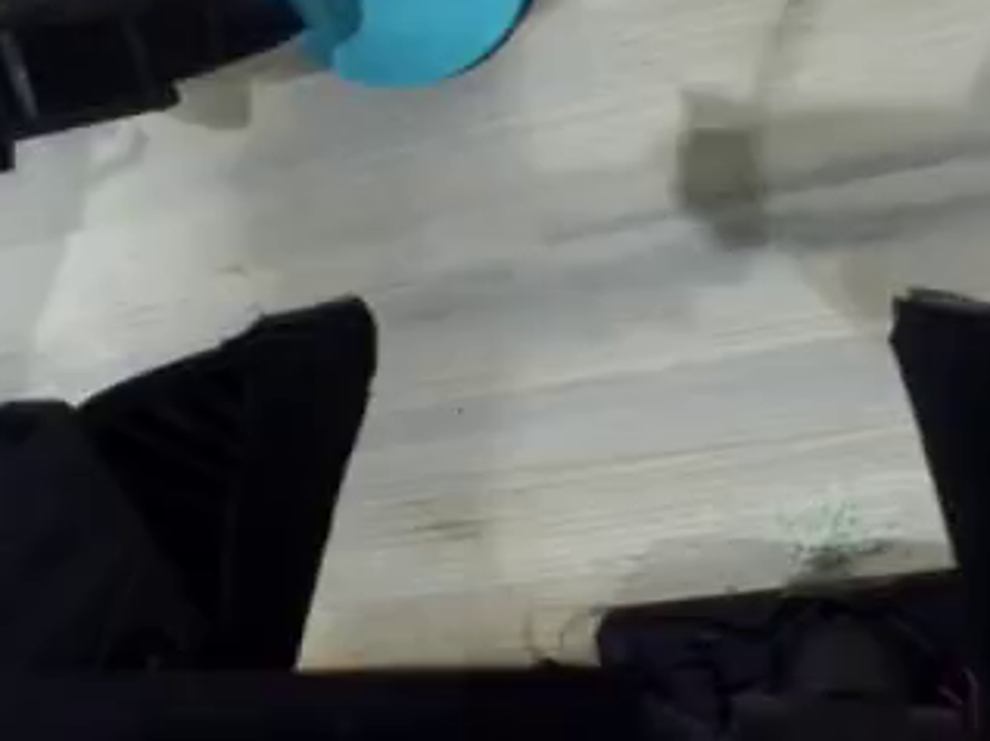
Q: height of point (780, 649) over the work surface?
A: 0.017 m
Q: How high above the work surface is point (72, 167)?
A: 0.000 m
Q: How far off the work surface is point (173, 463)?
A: 0.315 m
